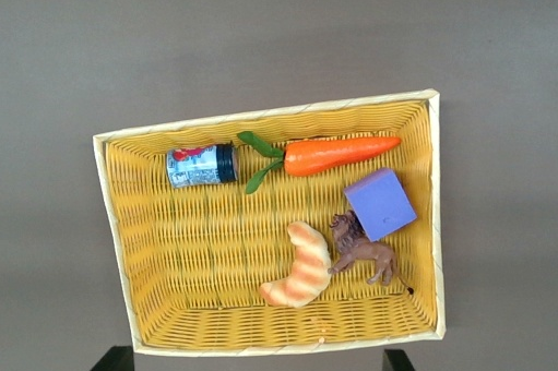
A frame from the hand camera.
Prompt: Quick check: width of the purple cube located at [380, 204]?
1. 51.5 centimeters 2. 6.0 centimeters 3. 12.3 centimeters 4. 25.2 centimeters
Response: 2

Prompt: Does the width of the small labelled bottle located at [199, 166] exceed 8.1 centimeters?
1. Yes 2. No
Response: 2

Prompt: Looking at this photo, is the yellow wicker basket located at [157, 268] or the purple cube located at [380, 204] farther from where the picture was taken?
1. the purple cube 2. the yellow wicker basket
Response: 2

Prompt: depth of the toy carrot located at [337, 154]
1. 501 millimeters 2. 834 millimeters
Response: 1

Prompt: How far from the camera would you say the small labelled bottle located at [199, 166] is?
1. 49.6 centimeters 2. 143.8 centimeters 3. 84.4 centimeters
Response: 1

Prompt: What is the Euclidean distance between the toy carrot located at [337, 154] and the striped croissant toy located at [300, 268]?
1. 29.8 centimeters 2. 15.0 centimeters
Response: 2

